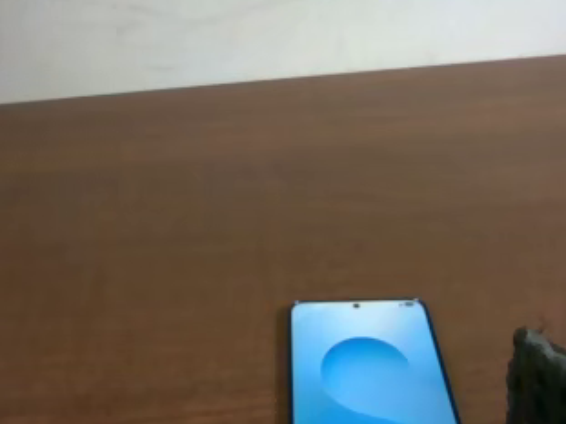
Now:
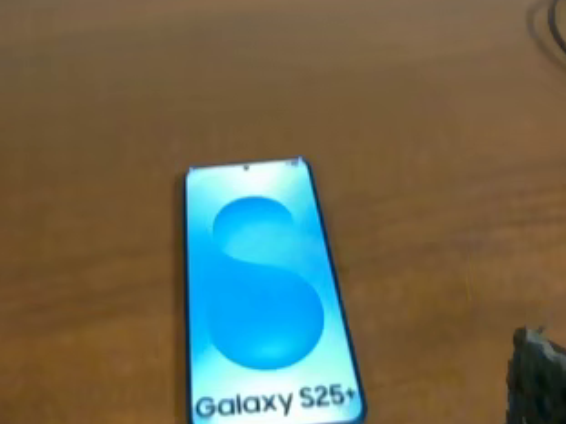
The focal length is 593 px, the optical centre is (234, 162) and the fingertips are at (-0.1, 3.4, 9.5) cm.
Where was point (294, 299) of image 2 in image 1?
out of view
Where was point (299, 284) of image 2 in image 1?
out of view
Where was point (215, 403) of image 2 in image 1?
out of view
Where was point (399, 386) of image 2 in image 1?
out of view
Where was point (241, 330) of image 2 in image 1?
out of view
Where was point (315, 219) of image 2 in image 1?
[436, 368]
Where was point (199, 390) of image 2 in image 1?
out of view
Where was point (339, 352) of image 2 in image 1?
out of view
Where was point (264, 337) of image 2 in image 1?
out of view
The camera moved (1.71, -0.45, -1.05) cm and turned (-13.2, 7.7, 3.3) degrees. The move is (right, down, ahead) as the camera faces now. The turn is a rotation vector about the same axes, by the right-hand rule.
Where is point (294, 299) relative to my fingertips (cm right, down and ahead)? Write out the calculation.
Same point in image 1: out of view, so can't triangulate
Estimated depth ≈ 28.6 cm
Right of the camera = (x - centre x) × depth / focal length = (294 - 234) × 28.6 / 593 = 2.9 cm
Down from the camera = (y - centre y) × depth / focal length = (299 - 162) × 28.6 / 593 = 6.6 cm
Offset = (right, down, depth) - fingertips = (2.9, 6.6, 28.6) - (-0.1, 3.4, 9.5) = (3.0, 3.2, 19.1) cm
Between the fingers? no
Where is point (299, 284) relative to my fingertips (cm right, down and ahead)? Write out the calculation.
Same point in image 1: out of view, so can't triangulate
Estimated depth ≈ 29.2 cm
Right of the camera = (x - centre x) × depth / focal length = (299 - 234) × 29.2 / 593 = 3.2 cm
Down from the camera = (y - centre y) × depth / focal length = (284 - 162) × 29.2 / 593 = 6.0 cm
Offset = (right, down, depth) - fingertips = (3.2, 6.0, 29.2) - (-0.1, 3.4, 9.5) = (3.3, 2.6, 19.7) cm
Between the fingers? no
